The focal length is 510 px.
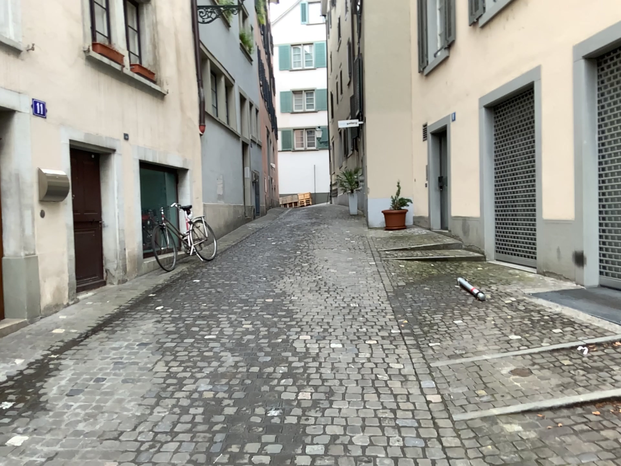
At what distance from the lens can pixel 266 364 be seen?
149 inches

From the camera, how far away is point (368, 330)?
4.53 metres

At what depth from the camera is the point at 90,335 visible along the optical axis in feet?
15.0

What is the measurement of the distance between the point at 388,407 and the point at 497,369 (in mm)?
923

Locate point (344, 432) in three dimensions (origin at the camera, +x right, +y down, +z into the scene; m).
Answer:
(0.21, 1.09, 2.81)

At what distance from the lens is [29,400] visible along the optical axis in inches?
127

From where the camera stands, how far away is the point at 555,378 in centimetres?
329

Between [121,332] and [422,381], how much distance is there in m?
2.70

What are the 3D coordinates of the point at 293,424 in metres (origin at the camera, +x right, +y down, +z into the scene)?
(-0.07, 1.08, 2.90)

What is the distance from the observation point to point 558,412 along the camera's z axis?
9.51 ft

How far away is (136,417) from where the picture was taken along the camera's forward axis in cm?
299

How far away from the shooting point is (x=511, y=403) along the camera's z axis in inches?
119

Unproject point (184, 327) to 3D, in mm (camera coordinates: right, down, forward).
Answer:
(-1109, 865, 4719)

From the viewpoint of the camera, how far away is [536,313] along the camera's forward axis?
464cm

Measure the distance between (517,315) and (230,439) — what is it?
298cm
